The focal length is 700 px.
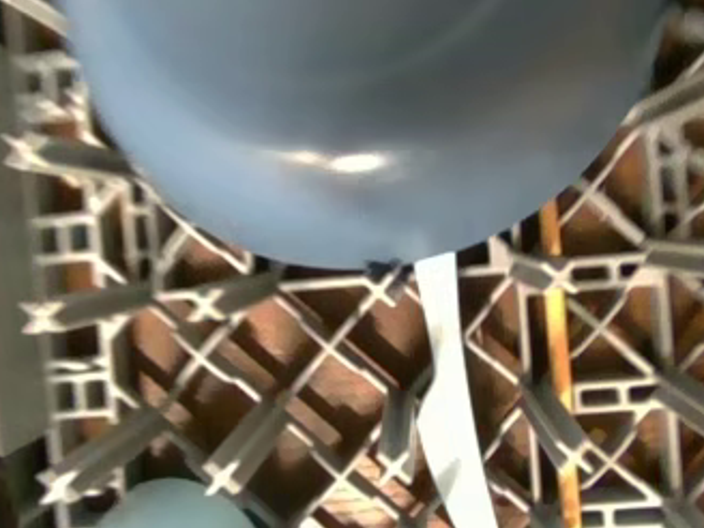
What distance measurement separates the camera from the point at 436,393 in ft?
0.881

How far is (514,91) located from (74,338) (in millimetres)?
222

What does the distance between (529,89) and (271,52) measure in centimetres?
7.0

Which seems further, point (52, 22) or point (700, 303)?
point (700, 303)

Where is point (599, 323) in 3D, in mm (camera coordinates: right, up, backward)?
(96, -23, -267)

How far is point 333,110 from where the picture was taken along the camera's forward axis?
186mm

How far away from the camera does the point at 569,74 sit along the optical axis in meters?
0.185

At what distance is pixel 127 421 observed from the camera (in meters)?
0.292

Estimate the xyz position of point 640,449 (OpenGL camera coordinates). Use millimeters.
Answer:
(119, -76, -283)

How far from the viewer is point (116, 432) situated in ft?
0.929

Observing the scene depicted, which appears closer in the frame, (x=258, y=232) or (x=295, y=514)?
(x=258, y=232)

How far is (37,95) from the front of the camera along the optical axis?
30.0 centimetres

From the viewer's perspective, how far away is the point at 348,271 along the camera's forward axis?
287 millimetres

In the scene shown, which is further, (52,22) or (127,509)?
(127,509)

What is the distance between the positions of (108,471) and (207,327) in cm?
6.9

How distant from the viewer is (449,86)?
183 mm

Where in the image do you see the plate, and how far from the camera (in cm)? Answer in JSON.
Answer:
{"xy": [353, 50], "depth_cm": 18.5}

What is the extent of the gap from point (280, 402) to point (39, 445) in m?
0.105
